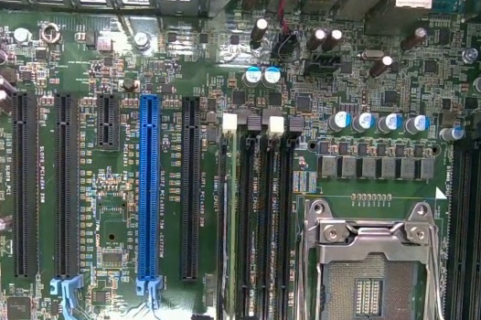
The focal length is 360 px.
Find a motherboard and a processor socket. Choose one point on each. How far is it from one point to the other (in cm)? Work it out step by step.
Motherboard: at (143, 182), depth ≈ 17.9 cm
Processor socket: at (376, 293), depth ≈ 19.2 cm
Offset across the image ≈ 13.5 cm
Depth offset = 19.2 − 17.9 = 1.3 cm
Distance = √(offset across the image² + depth offset²) = √(13.5² + 1.3²) = 13.6 cm
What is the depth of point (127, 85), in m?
0.18
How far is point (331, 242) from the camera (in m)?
0.19
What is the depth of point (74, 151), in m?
0.18
